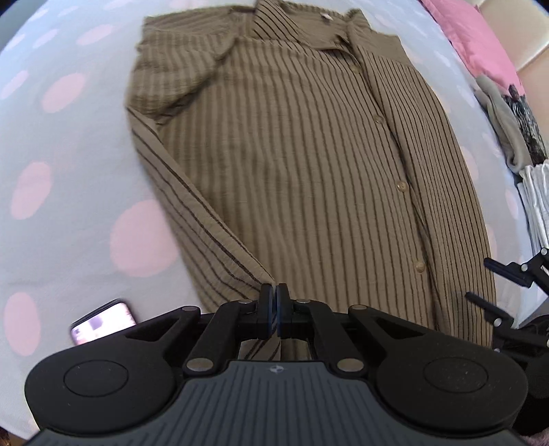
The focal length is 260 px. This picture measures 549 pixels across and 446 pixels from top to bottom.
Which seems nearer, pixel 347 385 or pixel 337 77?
pixel 347 385

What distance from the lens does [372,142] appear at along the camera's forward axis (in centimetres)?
27.6

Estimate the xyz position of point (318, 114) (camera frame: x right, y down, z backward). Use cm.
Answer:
(5.0, -12.7, -26.2)

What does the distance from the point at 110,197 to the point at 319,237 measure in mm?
191

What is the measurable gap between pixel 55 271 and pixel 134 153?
13.3cm

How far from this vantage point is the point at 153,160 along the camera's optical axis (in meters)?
0.181

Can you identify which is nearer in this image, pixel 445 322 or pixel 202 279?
pixel 202 279

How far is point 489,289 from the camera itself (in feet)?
0.871

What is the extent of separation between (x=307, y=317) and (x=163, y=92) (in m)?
0.250

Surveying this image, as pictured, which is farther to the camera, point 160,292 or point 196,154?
point 196,154

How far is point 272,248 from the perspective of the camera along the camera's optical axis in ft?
0.683

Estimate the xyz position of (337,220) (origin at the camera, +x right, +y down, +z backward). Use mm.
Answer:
(59, -8, -232)

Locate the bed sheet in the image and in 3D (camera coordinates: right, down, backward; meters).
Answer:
[69,144], at (-0.216, -0.090, -0.198)

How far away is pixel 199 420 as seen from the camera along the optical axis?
0.138 ft

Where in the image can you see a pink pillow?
[477, 41]

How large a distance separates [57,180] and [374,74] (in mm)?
444

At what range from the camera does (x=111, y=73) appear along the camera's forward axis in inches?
9.13

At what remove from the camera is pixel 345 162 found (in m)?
0.252

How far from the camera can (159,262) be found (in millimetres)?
188
